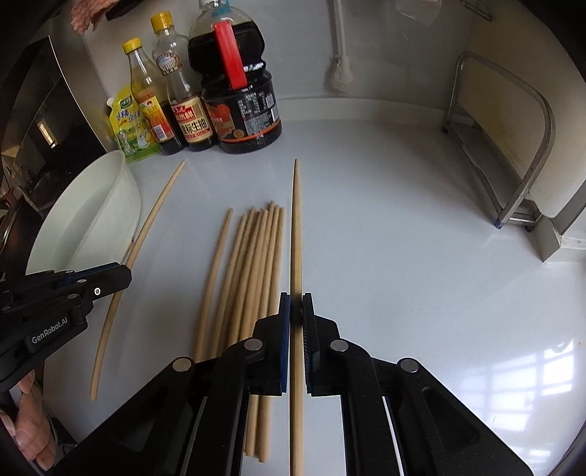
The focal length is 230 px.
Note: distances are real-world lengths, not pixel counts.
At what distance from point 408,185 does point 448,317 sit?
15.5cm

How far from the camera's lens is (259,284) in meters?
0.187

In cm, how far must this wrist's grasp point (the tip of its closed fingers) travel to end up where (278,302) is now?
5.3

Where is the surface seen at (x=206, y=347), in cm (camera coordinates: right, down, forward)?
(-7.4, 8.2, 16.6)

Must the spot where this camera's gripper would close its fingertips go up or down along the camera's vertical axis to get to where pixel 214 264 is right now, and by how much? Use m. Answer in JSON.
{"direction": "up", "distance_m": 0.022}

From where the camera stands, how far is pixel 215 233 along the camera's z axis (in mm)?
229

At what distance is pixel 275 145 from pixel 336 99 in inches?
5.09

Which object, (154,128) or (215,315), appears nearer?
(215,315)

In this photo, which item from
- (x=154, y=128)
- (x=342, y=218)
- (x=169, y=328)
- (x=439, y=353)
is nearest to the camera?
(x=439, y=353)

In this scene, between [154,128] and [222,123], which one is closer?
[222,123]

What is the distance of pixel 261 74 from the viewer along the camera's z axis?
224 millimetres

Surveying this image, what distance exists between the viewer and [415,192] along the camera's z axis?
0.226 meters

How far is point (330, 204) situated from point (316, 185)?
0.033m

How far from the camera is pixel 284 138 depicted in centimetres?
31.1

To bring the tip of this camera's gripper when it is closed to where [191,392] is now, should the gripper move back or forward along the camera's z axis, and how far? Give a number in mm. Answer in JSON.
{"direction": "back", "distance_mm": 75}

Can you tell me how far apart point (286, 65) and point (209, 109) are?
0.468 ft

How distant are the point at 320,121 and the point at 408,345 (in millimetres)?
343

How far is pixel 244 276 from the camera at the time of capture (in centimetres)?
18.7

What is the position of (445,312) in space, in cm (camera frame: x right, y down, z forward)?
(12.8, 5.3, 15.4)

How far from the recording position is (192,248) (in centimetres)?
22.3

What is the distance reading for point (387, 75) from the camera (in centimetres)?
24.8

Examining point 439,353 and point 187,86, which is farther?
point 187,86

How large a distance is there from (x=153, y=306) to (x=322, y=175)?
0.778 ft

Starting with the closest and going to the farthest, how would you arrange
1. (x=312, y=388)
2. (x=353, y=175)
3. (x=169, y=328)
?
(x=312, y=388), (x=169, y=328), (x=353, y=175)

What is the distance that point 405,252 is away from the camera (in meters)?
0.189

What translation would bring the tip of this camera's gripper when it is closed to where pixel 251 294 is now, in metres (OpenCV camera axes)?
(-0.036, 0.001, 0.050)

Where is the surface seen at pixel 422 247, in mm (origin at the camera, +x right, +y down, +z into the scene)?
(122, -2, 189)
